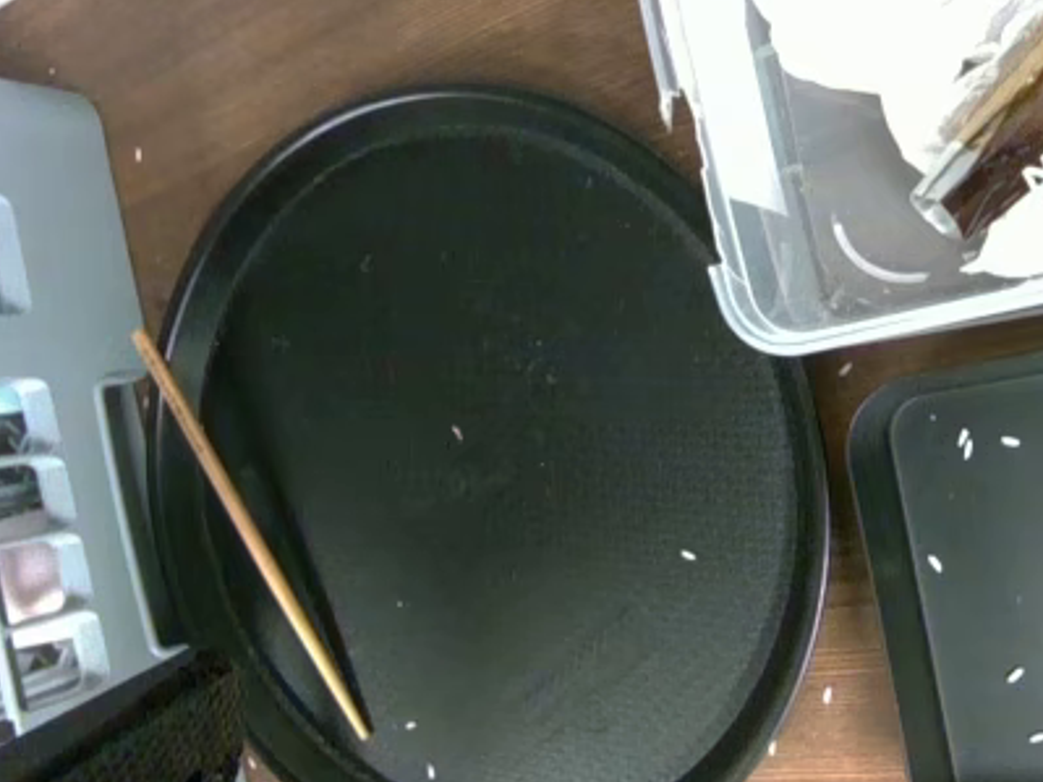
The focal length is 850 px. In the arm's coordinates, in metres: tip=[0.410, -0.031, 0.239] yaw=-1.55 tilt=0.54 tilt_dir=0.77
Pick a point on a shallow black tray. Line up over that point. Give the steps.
Shallow black tray: pixel (999, 508)
Spot straight below the gripper: (888, 456)
Offset right in the image ≈ 0.039 m
Offset up in the image ≈ -0.016 m
Image right, in the arm's axes = (cos(yaw), sin(yaw)) = (cos(-1.55), sin(-1.55)) = (0.021, -1.000)
Image up, in the arm's axes = (-sin(yaw), cos(yaw)) = (1.000, 0.021)
Move = offset right × image right + offset up × image up = 0.039 × (0.021, -1.000) + (-0.016) × (1.000, 0.021) = (-0.015, -0.039) m
New position = tip + move = (0.410, -0.031) + (-0.015, -0.039) = (0.395, -0.070) m
Length of the move = √((-0.015)² + (-0.039)²) = 0.042 m
Lined up to begin with (within 0.02 m)? 0.042 ≥ 0.02, so no
